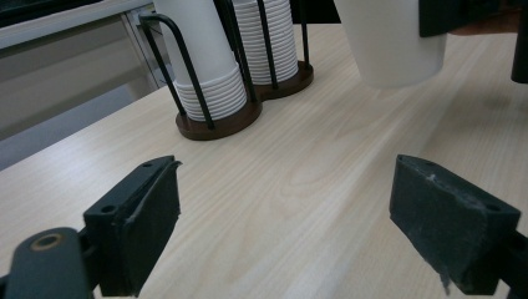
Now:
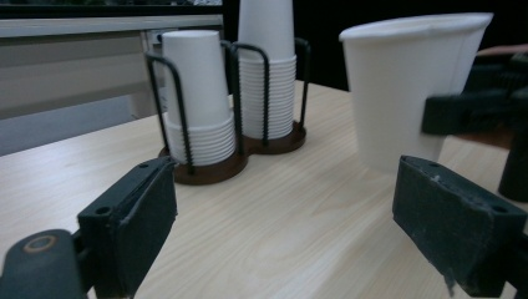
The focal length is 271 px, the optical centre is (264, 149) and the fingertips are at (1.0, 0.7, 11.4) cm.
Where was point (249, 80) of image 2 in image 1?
[247, 25]
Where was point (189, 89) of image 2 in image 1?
[192, 43]
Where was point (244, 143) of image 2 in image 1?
[255, 91]
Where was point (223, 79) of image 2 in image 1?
[222, 27]
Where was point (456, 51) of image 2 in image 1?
out of view
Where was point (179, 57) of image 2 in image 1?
[174, 14]
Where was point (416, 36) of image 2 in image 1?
out of view
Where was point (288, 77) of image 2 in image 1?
[284, 14]
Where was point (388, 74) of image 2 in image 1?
out of view
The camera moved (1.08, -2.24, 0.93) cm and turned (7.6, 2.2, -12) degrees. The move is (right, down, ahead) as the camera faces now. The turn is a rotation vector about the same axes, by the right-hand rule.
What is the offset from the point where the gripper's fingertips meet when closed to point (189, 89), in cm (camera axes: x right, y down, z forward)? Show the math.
In image 1: (192, 43)
Lens distortion: small
With the camera's turn undone = (192, 43) rotated by (-7.6, -2.2, 12) degrees = (204, 69)
Shift in y = 69 - 89 = -20 px
Pixels from centre = 69 - 149 = -80 px
Depth = (focal length * move down - pixels from centre * move ahead) / shift = (271 * (-2.24) - (-80) * 0.93) / (-20) = (-607.04 - (-74.4)) / (-20) = -532.64 / (-20) = 26.6 cm
Right of the camera = (x - centre x) * depth / focal length = (189 - 264) * 26.6 / 271 = -7.4 cm
Down from the camera = (y - centre y) * depth / focal length = (89 - 149) * 26.6 / 271 = -5.9 cm
From the fingertips = (right, down, depth) - fingertips = (-7.4, -5.9, 26.6) - (1.0, 0.7, 11.4) = (-8.4, -6.6, 15.2) cm
Between the fingers? no
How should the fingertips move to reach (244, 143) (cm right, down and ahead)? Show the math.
In image 1: (255, 91)
Lens distortion: small
With the camera's turn undone = (255, 91) rotated by (-7.6, -2.2, 12) degrees = (253, 126)
Shift in y = 126 - 143 = -17 px
Pixels from centre = 126 - 149 = -23 px
Depth = (focal length * move down - pixels from centre * move ahead) / shift = (271 * (-2.24) - (-23) * 0.93) / (-17) = (-607.04 - (-21.39)) / (-17) = -585.65 / (-17) = 34.4 cm
Right of the camera = (x - centre x) * depth / focal length = (244 - 264) * 34.4 / 271 = -2.5 cm
Down from the camera = (y - centre y) * depth / focal length = (143 - 149) * 34.4 / 271 = -0.8 cm
From the fingertips = (right, down, depth) - fingertips = (-2.5, -0.8, 34.4) - (1.0, 0.7, 11.4) = (-3.5, -1.5, 23.0) cm
Between the fingers? no
